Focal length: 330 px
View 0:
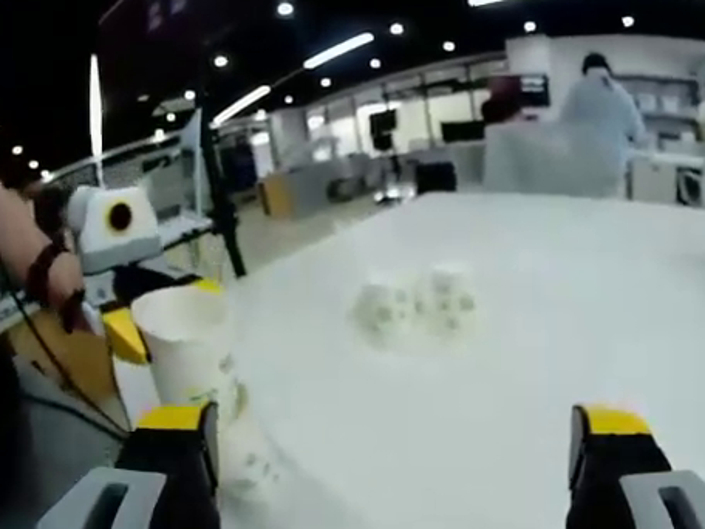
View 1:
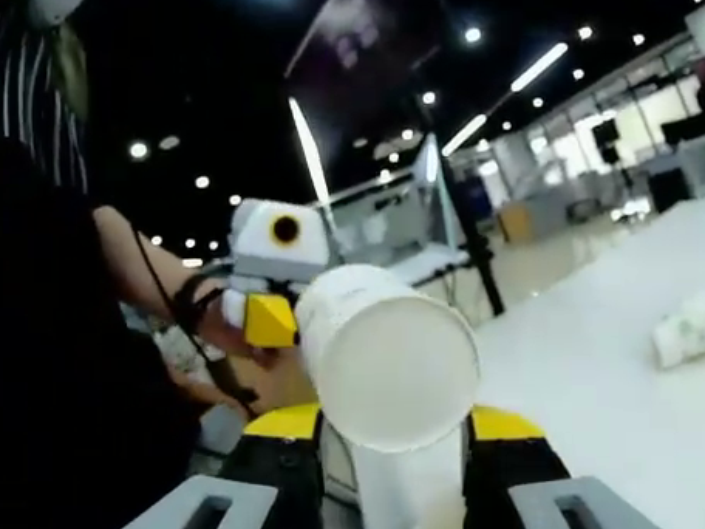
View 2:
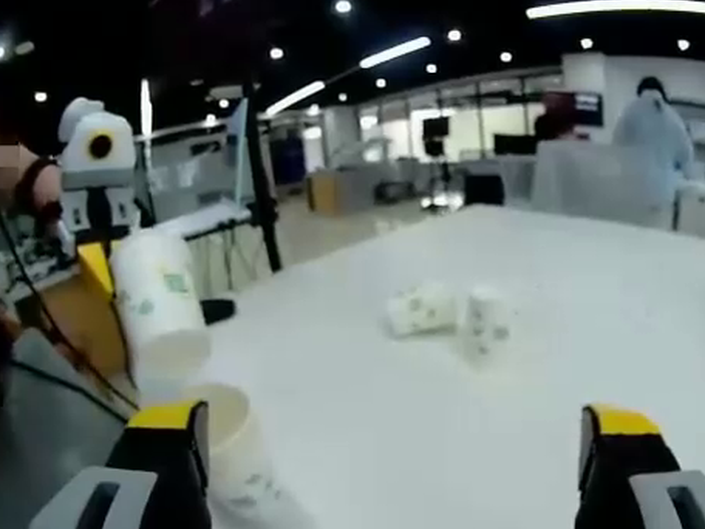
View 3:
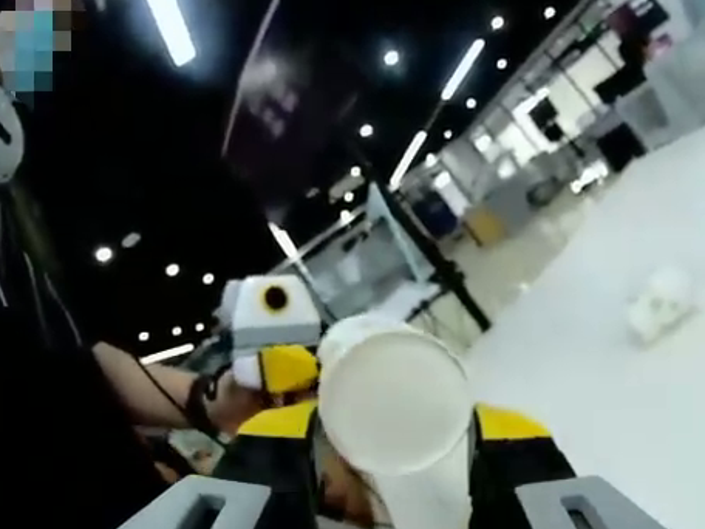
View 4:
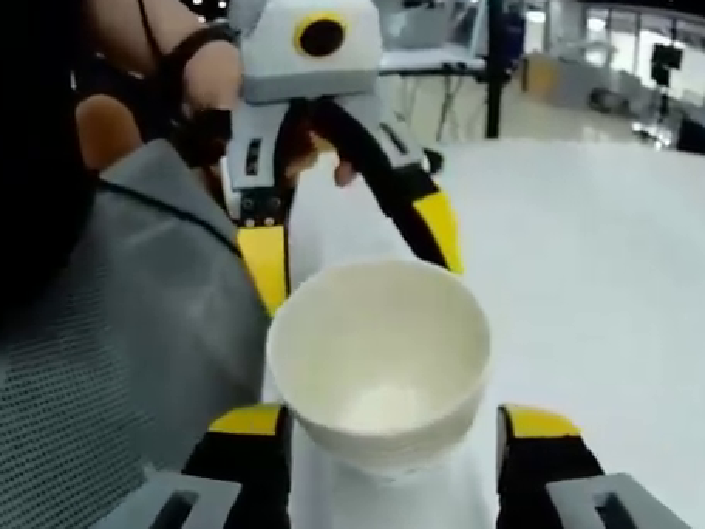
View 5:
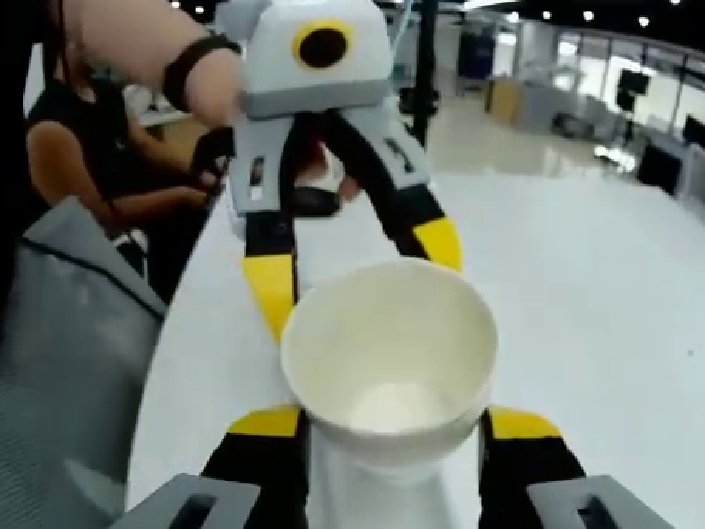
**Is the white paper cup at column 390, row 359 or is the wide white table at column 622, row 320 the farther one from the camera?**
The wide white table

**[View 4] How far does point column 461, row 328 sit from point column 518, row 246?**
22.9 cm

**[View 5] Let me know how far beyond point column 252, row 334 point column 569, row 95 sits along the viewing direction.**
332.0 cm

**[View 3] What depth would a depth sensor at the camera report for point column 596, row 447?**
20.2 cm

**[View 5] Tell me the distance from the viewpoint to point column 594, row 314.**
29.7 cm

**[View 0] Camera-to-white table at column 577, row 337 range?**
30.3 cm

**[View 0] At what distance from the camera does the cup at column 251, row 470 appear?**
18.9 cm

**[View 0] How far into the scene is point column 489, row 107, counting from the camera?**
226.3 cm

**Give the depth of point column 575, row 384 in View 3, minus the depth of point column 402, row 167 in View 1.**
-547.0 cm

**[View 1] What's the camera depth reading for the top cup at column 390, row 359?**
9.0 cm

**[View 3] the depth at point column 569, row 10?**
312.0 cm

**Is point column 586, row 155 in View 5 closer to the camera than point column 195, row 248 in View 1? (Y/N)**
Y

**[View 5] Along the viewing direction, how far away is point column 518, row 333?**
28.7 cm

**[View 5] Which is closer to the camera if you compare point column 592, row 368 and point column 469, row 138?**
Point column 592, row 368

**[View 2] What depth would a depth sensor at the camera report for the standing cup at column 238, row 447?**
16.4 cm

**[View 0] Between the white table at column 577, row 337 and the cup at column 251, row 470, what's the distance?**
35.2 cm

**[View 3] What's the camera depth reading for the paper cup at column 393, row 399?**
9.4 cm

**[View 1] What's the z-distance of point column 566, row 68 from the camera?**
371.7 cm

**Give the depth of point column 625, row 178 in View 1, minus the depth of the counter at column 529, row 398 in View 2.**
314.4 cm

